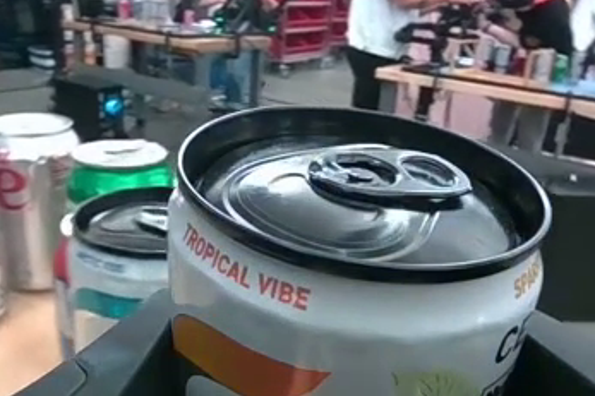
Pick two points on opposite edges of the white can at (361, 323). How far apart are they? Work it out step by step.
Actual span ≈ 4.9 cm
Endpoints: (171, 319), (524, 327)
Span in the image = √((524 - 171)² + (327 - 319)²) = 353 px
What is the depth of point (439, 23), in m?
2.74
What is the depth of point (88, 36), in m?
3.79
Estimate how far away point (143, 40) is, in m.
3.31
